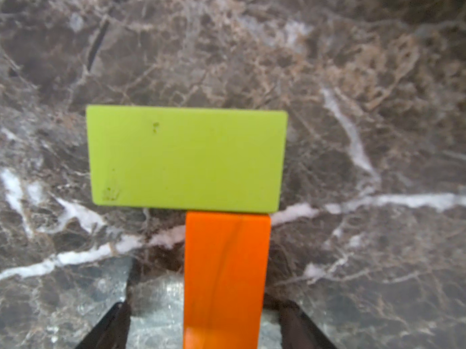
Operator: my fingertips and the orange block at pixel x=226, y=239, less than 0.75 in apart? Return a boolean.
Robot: False
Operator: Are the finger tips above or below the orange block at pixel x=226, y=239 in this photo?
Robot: Below
